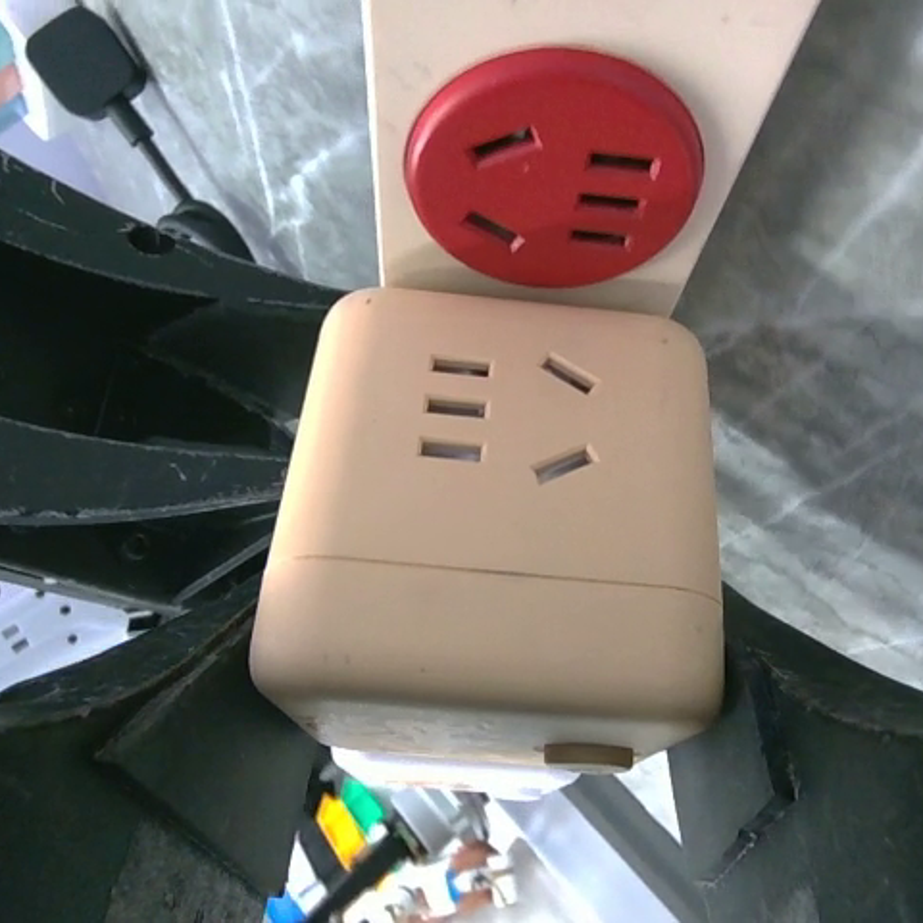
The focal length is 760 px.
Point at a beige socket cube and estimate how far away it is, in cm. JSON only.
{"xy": [491, 585], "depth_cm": 9.1}
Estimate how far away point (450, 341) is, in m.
0.11
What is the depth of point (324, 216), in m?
0.26
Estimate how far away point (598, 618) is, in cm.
9.0
